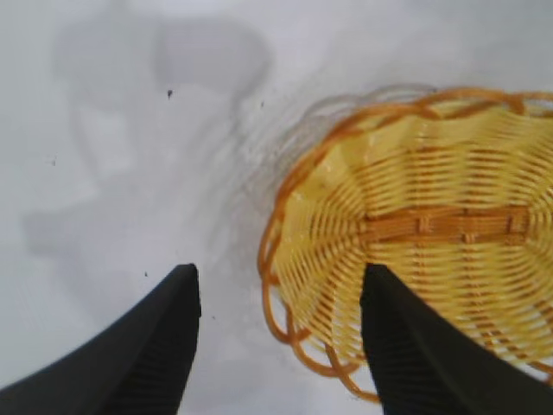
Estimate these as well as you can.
Query: Does pixel (312, 379) lie farther from the camera than pixel (156, 199)? Reply YES or NO.
Result: YES.
Query: Looking at this photo, what's the depth of pixel (79, 220) in cm? Reply in plain English.
Result: The distance between the camera and pixel (79, 220) comes out to 20 cm.
Query: How far back from the lens is pixel (309, 22) in cm? Reply in plain English.
Result: The z-distance from the camera to pixel (309, 22) is 19 cm.
Query: How far off is pixel (274, 111) from whoever took this picture in cm? Reply in plain English.
Result: Looking through the camera, pixel (274, 111) is about 20 cm away.
Query: What's the camera's distance to pixel (77, 180) in cm? Reply in plain English.
Result: Pixel (77, 180) lies at roughly 20 cm from the camera.
Query: Taking depth into account, what's the distance between pixel (156, 199) and pixel (274, 111) in cm? Reply in plain English.
Result: The Euclidean distance from pixel (156, 199) to pixel (274, 111) measures 7 cm.
